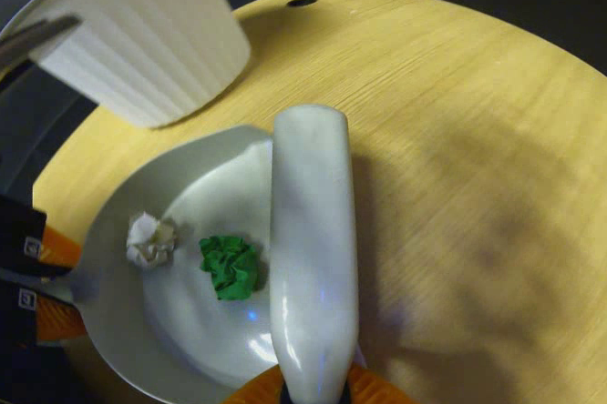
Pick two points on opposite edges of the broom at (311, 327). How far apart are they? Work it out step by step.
Real size: about 3.7 cm
Edge pixels: (270, 329), (358, 325)
Size in pixels = sqrt((358 - 270)^2 + (329 - 325)^2) = 88 px
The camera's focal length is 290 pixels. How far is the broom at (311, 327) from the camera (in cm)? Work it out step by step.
Distance = focal length * real size / size in pixels = 290 * 3.7 / 88 = 12.2 cm
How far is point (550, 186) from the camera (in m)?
0.151
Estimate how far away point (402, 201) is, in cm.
18.6
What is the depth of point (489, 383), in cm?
13.4
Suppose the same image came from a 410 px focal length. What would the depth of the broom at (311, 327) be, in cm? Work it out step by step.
Distance = focal length * real size / size in pixels = 410 * 3.7 / 88 = 17.2 cm
